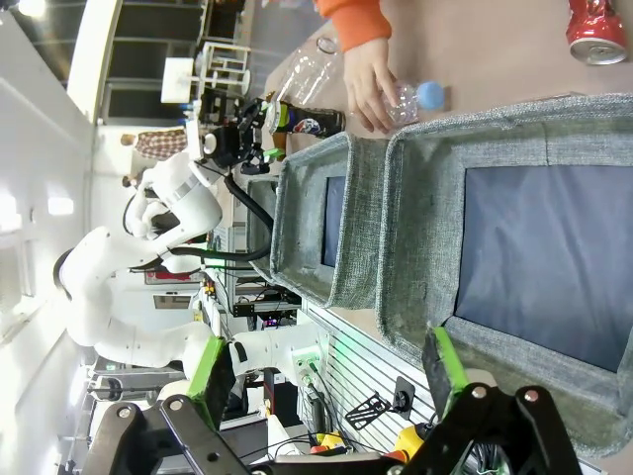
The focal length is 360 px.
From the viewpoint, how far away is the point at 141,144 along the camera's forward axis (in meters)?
3.86

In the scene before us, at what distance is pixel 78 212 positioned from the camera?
4.24 metres

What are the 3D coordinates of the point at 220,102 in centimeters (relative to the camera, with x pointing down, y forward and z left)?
(-188.0, 436.5, 128.0)

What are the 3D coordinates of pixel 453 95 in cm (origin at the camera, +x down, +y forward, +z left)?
(-17.7, 37.9, -16.1)

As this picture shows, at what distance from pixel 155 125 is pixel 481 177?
19.069ft

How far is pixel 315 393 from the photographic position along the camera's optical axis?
0.98 meters

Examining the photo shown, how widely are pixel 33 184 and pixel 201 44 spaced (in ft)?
10.87

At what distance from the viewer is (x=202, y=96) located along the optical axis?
4.32m

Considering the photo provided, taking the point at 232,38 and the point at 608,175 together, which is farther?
the point at 232,38

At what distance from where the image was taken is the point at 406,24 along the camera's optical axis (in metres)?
0.44

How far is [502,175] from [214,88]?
4825 millimetres

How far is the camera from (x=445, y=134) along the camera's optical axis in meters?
0.31

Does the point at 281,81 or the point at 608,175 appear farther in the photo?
the point at 281,81

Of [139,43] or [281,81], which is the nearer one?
[281,81]

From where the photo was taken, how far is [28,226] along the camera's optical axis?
8.889 ft

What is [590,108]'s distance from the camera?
166mm

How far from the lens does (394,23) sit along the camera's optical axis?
1.543 ft

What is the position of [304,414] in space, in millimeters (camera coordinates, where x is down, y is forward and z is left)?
(579, 1141, 45)

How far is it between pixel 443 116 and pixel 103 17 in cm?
615.9

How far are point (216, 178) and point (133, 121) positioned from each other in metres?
5.38

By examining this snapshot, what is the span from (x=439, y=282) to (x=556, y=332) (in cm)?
15.2

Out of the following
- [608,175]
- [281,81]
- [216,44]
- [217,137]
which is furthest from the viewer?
[216,44]

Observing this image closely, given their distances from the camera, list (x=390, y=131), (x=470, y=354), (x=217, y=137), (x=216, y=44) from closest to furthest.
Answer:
(x=470, y=354), (x=390, y=131), (x=217, y=137), (x=216, y=44)
